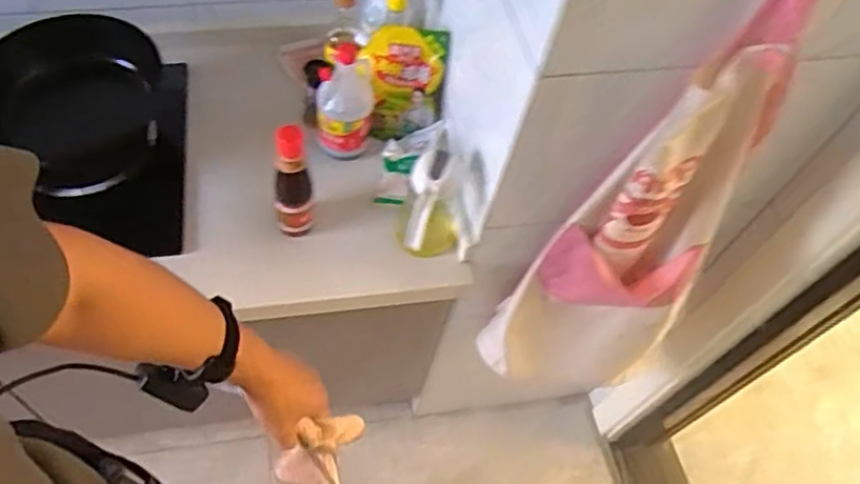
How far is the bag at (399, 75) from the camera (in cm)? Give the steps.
Edges: (401, 24), (401, 137)
True size ≈ 18.0 cm
Size in pixels = 137 - 24 = 113 px
Focal length ≈ 660 px
Distance from the camera = focal length × true size / size in pixels = 660 × 18.0 / 113 = 105.1 cm
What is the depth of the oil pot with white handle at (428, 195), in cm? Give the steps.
Edges: (429, 148), (428, 258)
True size ≈ 15.3 cm
Size in pixels = √((429 - 428)² + (258 - 148)²) = 110 px
Distance from the camera = focal length × true size / size in pixels = 660 × 15.3 / 110 = 91.8 cm
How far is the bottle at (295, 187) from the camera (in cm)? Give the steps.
Edges: (291, 124), (294, 236)
True size ≈ 15.9 cm
Size in pixels = √((294 - 291)² + (236 - 124)²) = 112 px
Distance from the camera = focal length × true size / size in pixels = 660 × 15.9 / 112 = 93.7 cm
